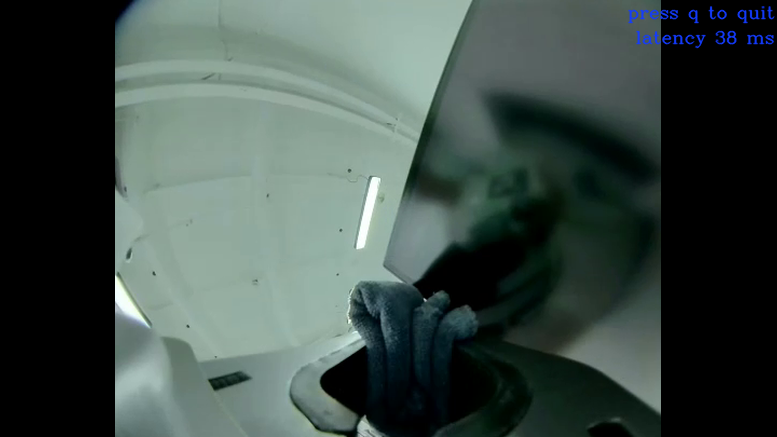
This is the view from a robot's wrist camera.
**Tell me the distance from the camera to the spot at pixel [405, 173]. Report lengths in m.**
3.47m

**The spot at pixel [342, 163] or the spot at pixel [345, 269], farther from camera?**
the spot at pixel [345, 269]

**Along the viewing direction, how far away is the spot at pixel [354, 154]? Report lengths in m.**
2.63m

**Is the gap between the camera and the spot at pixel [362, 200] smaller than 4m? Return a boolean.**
true

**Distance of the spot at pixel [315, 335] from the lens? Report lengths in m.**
3.44m

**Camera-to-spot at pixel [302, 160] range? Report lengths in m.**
2.10m

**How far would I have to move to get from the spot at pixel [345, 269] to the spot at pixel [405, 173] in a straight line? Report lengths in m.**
2.47m

